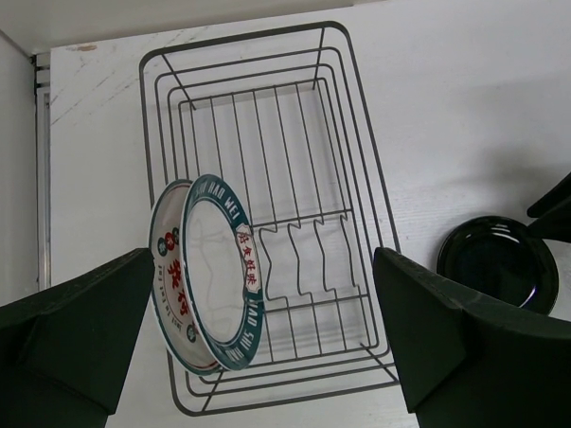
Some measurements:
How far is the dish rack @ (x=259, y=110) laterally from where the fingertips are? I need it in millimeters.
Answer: left: 14 millimeters
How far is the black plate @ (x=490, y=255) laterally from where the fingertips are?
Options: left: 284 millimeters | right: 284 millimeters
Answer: right: 284 millimeters
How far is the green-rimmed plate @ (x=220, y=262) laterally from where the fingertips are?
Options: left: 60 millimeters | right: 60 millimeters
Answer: left: 60 millimeters
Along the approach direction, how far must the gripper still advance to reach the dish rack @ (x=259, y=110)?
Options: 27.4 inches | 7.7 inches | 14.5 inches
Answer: 14.5 inches
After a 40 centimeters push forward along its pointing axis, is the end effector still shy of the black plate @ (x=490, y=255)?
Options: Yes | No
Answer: No
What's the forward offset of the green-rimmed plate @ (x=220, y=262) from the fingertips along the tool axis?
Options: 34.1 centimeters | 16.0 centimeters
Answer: 16.0 centimeters
